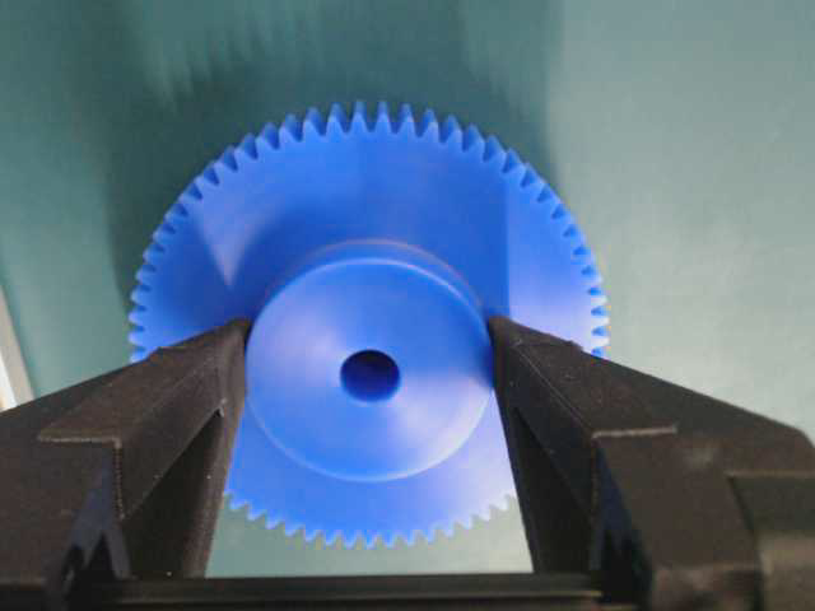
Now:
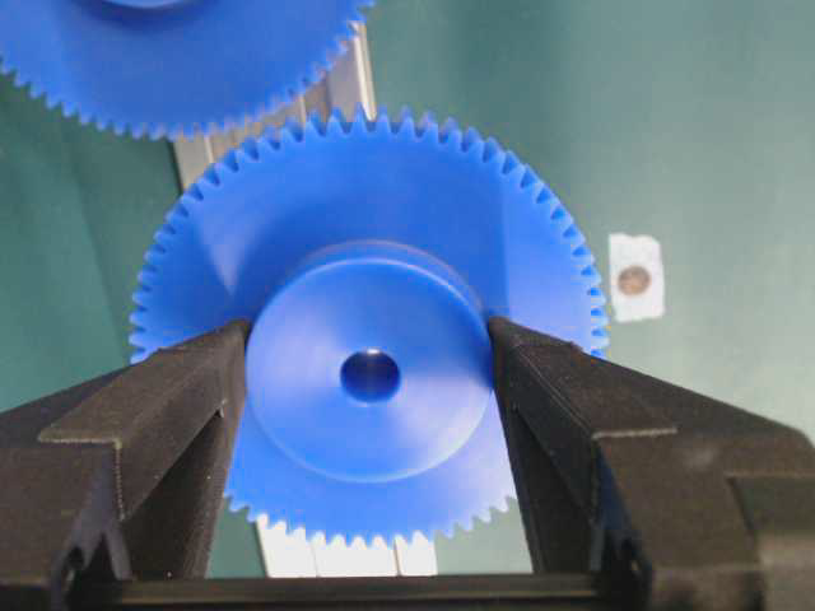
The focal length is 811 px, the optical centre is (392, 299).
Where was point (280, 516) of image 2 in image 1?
moved
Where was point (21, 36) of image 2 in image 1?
out of view
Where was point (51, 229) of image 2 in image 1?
out of view
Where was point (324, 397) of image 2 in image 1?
moved
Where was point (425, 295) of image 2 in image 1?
moved
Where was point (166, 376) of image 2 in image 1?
on the gripper
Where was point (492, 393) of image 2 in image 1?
moved
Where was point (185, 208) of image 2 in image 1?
moved
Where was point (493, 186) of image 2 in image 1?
moved
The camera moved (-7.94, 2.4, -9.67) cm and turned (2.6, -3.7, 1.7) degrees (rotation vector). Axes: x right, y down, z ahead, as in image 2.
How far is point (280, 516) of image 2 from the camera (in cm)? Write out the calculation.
Match in image 1: it moved, so can't triangulate
Depth by eye ≈ 17.9 cm
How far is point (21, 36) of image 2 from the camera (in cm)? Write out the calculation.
Match in image 1: out of view, so can't triangulate
Depth by eye ≈ 21.3 cm
